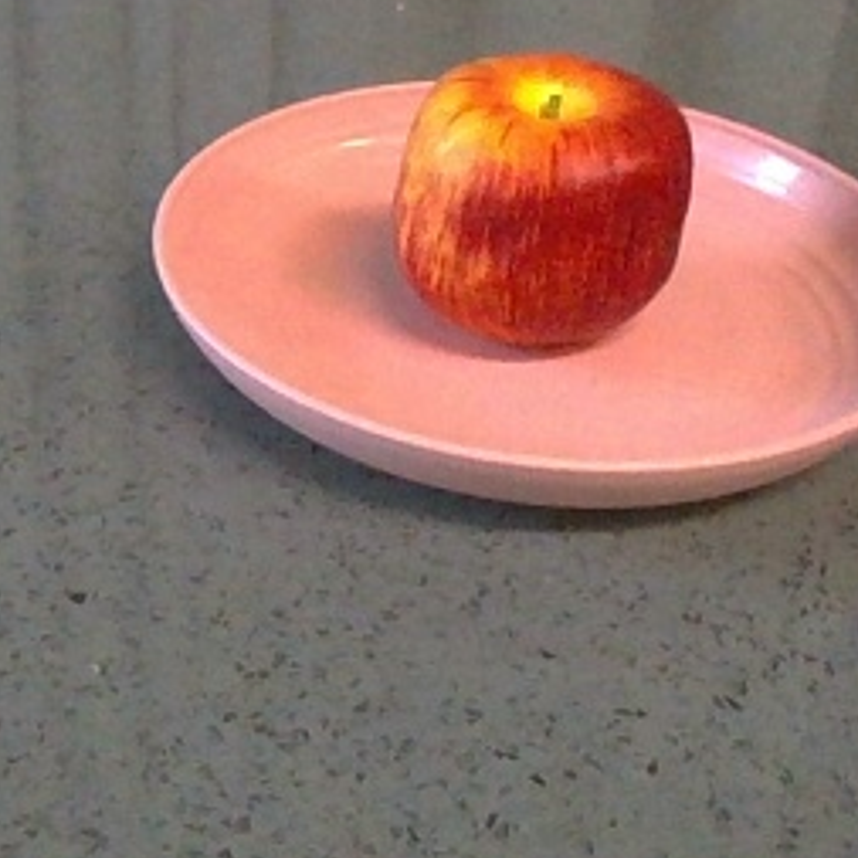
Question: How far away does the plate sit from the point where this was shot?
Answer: 33.0 centimetres

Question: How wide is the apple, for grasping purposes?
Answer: 6.6 centimetres

